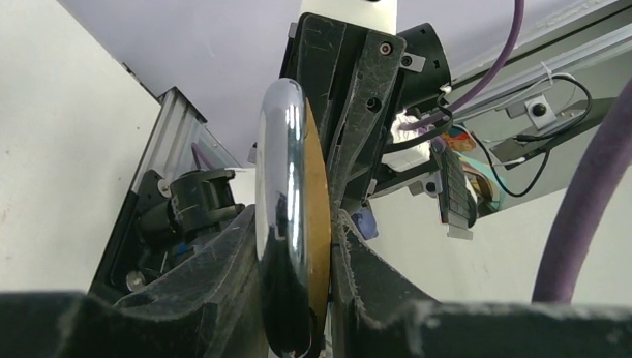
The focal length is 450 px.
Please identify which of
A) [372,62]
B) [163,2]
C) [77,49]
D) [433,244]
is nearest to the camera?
[372,62]

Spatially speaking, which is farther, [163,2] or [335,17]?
[163,2]

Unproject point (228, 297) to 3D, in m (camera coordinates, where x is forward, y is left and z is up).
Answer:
(0.077, 0.015, -0.020)

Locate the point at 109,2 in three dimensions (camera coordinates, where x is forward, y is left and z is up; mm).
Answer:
(698, 329, 280)

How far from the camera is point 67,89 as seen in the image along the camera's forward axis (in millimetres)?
591

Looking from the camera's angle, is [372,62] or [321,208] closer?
[321,208]

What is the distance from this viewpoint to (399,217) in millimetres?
3060

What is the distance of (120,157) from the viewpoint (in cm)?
63.4

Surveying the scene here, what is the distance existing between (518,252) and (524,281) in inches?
6.96

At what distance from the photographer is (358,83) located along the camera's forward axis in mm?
236

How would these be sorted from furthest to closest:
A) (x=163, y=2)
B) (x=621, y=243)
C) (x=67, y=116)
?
(x=621, y=243) → (x=163, y=2) → (x=67, y=116)

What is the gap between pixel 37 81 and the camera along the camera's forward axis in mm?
552

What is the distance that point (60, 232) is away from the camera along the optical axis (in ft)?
1.649

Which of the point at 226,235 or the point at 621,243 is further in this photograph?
the point at 621,243

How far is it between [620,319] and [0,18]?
26.74 inches

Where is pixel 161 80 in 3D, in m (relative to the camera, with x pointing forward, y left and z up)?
(0.810, 0.281, 0.180)

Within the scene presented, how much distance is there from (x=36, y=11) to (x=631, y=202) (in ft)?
9.096

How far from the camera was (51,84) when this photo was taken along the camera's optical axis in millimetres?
568

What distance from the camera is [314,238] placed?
102mm

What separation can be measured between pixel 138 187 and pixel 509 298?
231.0 centimetres

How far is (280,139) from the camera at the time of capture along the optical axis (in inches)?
3.94

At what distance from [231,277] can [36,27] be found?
2.126 ft
